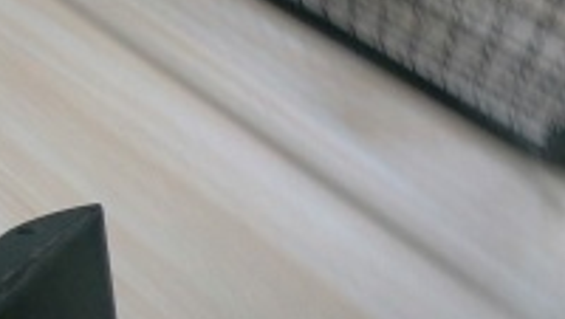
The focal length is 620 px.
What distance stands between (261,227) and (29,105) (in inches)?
4.22

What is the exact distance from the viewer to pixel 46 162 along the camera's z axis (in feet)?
0.78

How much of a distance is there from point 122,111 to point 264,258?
0.276 feet

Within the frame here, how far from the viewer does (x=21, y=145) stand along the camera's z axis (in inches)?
9.51

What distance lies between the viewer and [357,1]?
0.26 metres

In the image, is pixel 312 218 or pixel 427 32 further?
pixel 427 32

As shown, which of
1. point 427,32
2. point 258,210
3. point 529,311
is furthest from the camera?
point 427,32

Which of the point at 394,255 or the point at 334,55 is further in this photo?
the point at 334,55

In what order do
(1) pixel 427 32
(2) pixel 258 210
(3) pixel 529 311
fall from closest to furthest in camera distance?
(3) pixel 529 311
(2) pixel 258 210
(1) pixel 427 32

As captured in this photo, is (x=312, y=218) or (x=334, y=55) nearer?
(x=312, y=218)

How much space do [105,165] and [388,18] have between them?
0.415 ft

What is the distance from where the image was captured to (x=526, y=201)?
0.21 metres

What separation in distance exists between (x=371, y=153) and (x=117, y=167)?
0.305 ft

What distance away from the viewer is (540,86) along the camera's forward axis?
230mm

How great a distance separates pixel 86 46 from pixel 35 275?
0.21 metres

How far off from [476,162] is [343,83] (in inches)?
2.39

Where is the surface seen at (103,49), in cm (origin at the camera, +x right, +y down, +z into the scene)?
(-7.2, -4.5, 26.3)

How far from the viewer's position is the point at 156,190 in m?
0.23

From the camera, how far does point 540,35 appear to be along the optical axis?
9.55 inches

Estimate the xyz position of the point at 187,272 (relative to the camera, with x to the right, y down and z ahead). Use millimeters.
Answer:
(-31, 38, 208)

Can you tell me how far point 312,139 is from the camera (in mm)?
230

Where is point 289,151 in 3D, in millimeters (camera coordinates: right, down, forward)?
(3, -3, 228)

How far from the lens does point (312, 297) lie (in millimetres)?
199
